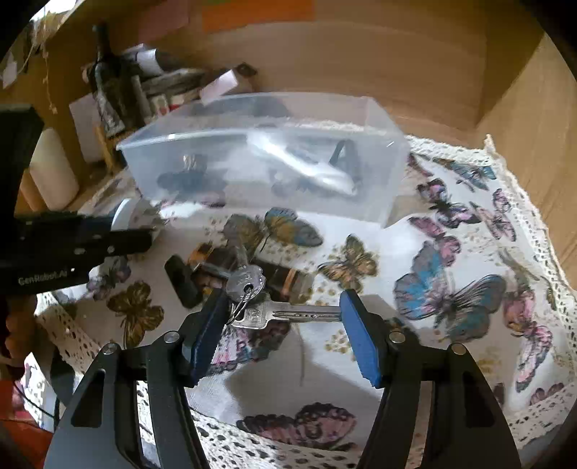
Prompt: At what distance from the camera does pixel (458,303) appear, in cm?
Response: 11.5 centimetres.

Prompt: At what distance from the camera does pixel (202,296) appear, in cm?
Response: 13.4 centimetres.

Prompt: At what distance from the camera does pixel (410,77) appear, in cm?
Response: 25.6 centimetres.

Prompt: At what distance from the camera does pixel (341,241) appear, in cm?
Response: 16.1 centimetres.

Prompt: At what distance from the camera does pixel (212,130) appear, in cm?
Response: 14.4 centimetres.

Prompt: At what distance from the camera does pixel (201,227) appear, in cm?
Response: 18.0 centimetres.

